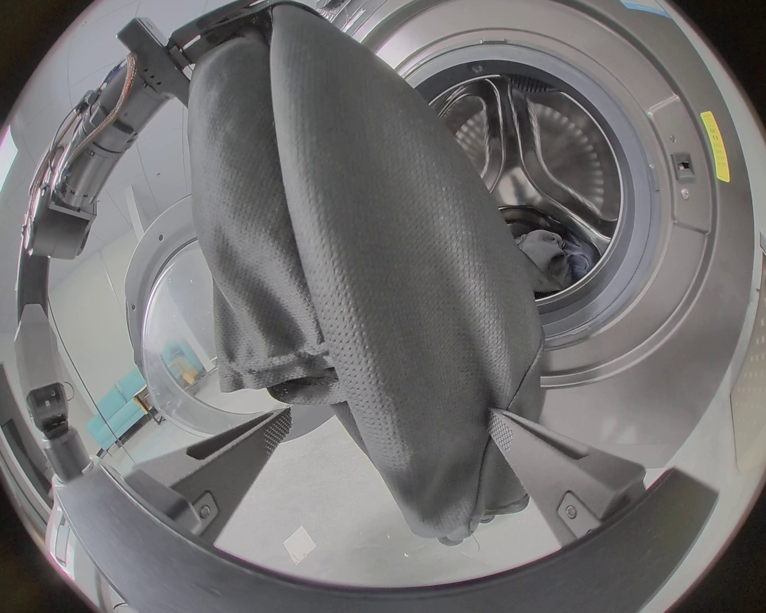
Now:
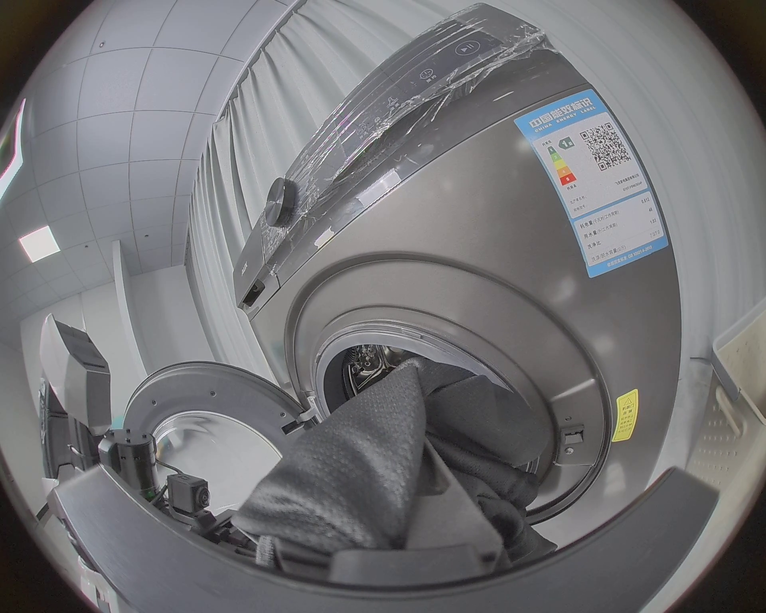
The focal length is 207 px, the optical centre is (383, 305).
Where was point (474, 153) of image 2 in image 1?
out of view
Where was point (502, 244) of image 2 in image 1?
out of view
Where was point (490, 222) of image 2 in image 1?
out of view
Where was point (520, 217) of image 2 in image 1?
out of view
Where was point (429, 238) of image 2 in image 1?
out of view
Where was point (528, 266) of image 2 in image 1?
out of view
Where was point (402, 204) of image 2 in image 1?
out of view
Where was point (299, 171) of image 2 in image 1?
out of view
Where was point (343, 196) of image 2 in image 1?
out of view
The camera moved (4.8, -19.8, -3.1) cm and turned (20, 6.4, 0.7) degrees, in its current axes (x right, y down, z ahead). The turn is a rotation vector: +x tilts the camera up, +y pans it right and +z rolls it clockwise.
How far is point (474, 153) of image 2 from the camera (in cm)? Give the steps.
Match in image 1: out of view, so can't triangulate
Estimated depth ≈ 11.0 cm
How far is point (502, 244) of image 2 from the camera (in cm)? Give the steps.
Match in image 1: out of view, so can't triangulate
Estimated depth ≈ 12.1 cm
